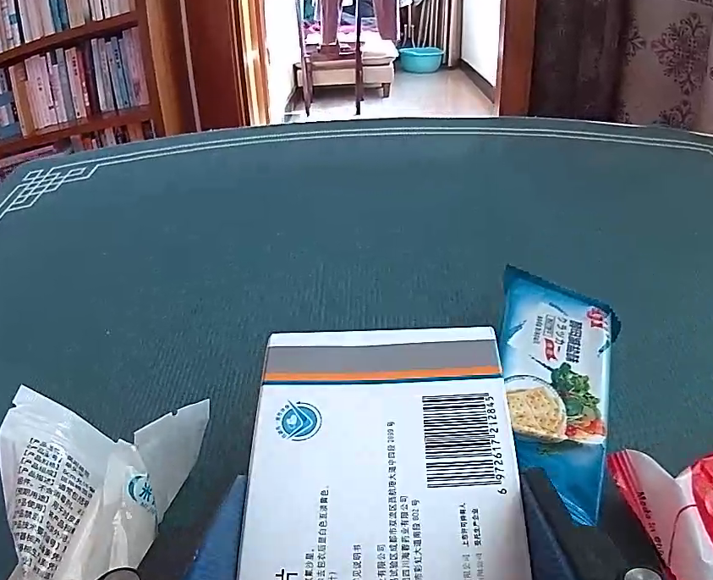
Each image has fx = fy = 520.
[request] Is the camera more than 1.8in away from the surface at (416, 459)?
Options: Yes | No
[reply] Yes
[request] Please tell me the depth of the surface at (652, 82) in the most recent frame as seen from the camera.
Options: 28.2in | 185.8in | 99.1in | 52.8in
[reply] 28.2in
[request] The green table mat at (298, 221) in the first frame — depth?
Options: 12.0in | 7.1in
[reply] 12.0in
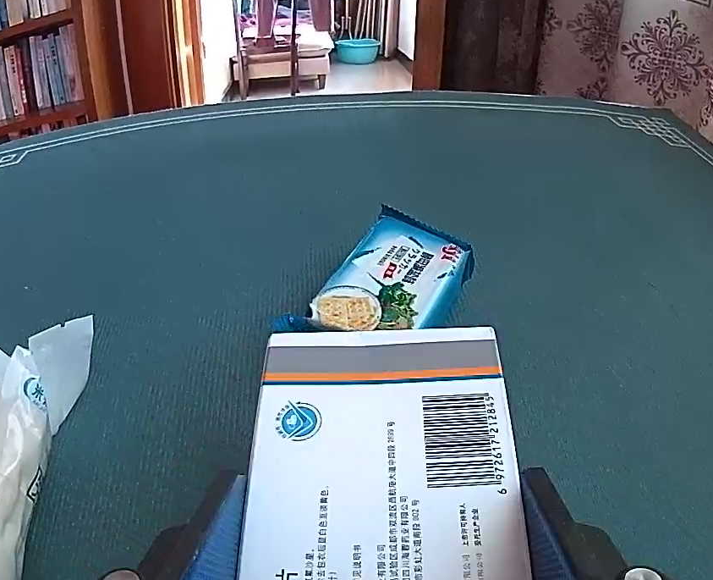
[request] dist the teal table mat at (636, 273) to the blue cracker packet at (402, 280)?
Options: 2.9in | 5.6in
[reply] 5.6in
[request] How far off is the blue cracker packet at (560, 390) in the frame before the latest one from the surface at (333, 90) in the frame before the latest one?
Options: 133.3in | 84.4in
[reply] 133.3in
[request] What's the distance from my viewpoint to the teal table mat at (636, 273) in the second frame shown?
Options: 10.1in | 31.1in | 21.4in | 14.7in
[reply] 10.1in
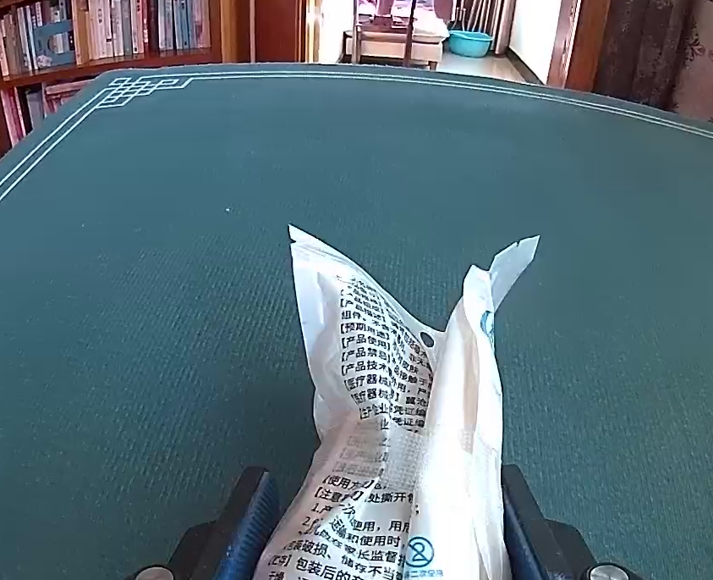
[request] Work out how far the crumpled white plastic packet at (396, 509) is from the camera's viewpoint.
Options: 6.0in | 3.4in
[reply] 3.4in
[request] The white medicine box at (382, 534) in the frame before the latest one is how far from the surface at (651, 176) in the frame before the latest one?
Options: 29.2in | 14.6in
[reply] 14.6in
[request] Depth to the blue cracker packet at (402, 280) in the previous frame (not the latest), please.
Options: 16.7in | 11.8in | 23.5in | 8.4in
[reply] 8.4in
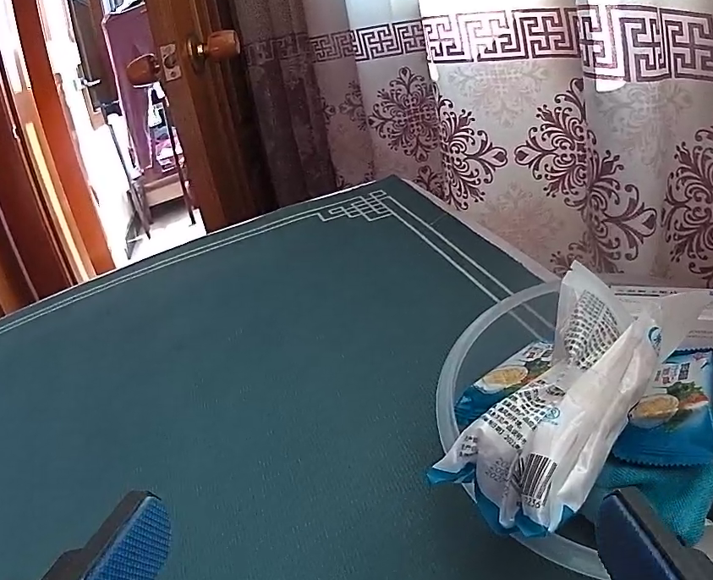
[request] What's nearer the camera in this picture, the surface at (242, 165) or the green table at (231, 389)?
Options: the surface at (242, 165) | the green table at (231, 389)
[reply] the green table at (231, 389)
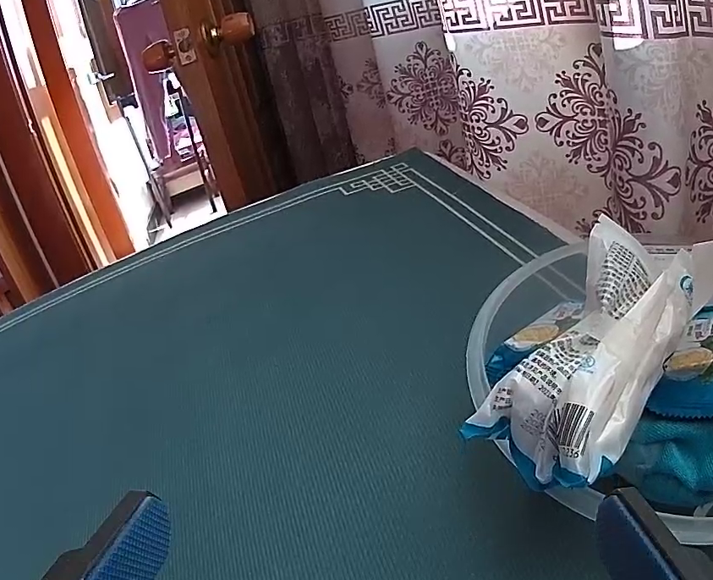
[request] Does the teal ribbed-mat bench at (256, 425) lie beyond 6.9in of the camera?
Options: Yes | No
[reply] Yes
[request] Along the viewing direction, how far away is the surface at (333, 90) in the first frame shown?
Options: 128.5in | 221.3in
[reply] 128.5in
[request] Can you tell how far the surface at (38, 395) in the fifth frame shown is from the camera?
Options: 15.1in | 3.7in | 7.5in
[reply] 15.1in
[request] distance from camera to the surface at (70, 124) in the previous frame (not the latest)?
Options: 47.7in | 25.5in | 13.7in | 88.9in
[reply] 88.9in
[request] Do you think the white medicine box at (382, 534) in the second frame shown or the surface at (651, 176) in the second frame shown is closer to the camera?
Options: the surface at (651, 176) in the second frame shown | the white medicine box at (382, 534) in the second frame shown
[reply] the white medicine box at (382, 534) in the second frame shown
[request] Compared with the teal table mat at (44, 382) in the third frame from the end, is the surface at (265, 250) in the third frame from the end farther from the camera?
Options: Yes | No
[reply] Yes
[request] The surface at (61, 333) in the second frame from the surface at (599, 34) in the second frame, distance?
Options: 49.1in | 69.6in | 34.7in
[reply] 34.7in
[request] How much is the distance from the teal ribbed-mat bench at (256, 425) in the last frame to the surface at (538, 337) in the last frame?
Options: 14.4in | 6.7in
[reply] 6.7in
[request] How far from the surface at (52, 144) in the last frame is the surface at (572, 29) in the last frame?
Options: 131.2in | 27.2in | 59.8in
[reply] 59.8in
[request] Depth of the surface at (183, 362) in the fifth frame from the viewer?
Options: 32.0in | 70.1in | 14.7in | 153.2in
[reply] 14.7in
